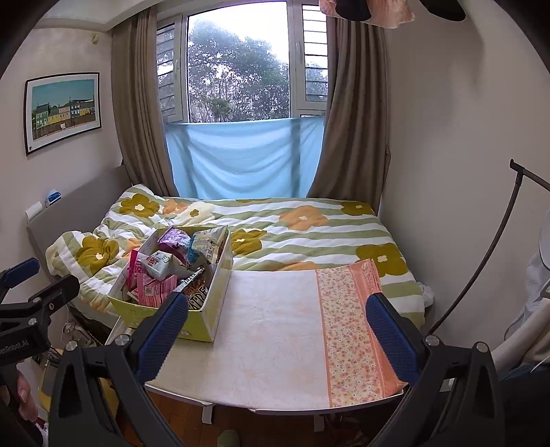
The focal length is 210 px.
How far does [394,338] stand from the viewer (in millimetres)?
80

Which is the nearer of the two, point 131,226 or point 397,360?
point 397,360

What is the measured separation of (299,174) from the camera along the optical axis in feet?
5.209

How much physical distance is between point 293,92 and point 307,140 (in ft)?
1.247

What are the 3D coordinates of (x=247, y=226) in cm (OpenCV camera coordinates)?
(-15.1, -4.5, 115.1)

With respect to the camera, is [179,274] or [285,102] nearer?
[179,274]

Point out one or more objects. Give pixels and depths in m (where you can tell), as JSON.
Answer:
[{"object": "small cloth-covered table", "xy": [275, 330], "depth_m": 0.422}, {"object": "yellow-green cardboard box", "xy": [201, 325], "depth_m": 0.351}, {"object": "black lamp stand", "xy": [479, 271]}]

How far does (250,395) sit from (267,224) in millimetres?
927

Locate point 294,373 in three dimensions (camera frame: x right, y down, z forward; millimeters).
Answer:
(36, 261, 333)

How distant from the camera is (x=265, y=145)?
4.855ft

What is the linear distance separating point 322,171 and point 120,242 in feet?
4.434

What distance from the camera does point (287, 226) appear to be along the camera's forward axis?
1125 millimetres

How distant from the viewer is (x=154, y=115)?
1.123m

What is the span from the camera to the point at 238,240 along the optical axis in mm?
1027

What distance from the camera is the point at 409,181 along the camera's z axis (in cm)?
101.4

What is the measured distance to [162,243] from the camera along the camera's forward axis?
457 mm

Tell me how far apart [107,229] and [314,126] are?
154.4 centimetres

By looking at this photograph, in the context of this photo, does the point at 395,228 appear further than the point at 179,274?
Yes
